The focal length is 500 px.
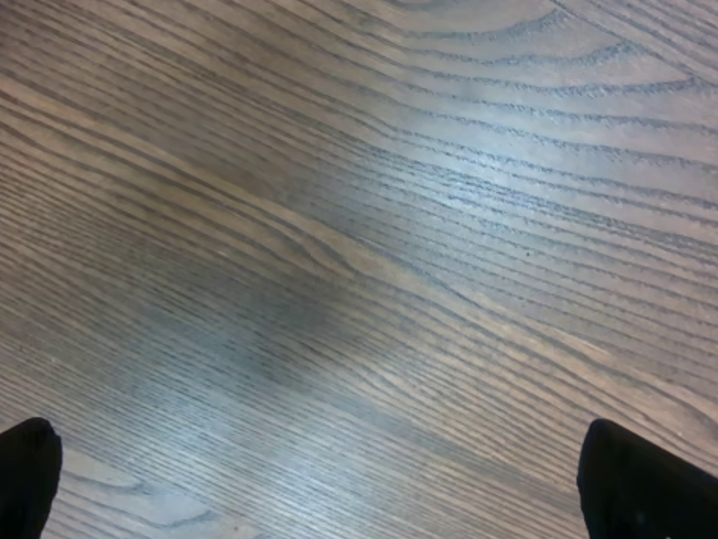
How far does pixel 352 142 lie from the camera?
21.8 centimetres

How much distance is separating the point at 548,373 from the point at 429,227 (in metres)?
0.092

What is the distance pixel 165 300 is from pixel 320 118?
0.111 m

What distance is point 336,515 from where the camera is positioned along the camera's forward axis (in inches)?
10.09

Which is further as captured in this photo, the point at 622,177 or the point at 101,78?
the point at 622,177

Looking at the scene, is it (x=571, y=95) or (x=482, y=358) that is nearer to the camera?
(x=571, y=95)

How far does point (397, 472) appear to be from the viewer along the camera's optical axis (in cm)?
25.2

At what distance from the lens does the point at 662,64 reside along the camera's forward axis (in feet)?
0.715

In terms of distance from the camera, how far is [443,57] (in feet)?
0.697

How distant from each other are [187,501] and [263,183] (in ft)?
0.560

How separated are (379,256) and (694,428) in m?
0.177

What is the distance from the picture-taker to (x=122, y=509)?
25.0cm

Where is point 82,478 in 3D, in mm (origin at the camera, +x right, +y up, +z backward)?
(-145, -110, -245)

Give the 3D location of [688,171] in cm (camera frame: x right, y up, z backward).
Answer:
(14.3, 4.3, -22.8)

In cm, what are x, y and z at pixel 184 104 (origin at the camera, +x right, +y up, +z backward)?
(-7.7, 7.3, -21.0)

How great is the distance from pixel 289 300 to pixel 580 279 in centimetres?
13.4

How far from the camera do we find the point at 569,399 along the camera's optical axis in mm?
248

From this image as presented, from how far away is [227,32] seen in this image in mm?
206

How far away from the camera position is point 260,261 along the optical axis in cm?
22.6

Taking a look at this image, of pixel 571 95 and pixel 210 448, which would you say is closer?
pixel 571 95

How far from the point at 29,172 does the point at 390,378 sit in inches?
7.64
